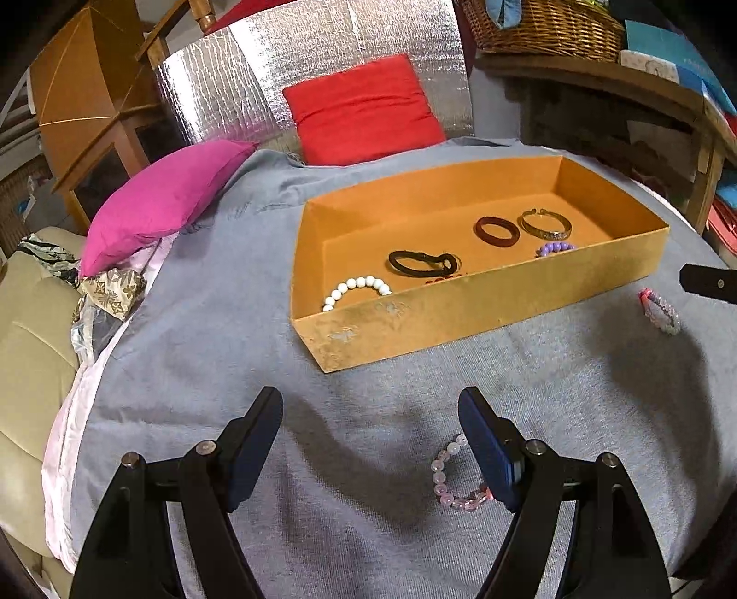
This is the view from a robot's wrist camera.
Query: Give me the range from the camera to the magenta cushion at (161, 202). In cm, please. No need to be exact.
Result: about 33 cm
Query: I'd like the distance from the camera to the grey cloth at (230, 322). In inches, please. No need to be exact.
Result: about 11 in
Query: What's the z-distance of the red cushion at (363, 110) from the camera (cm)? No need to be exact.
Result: about 63 cm
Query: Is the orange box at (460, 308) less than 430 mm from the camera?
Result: yes
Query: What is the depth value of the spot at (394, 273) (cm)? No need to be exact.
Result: about 27 cm
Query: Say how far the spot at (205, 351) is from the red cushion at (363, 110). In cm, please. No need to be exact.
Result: about 73 cm
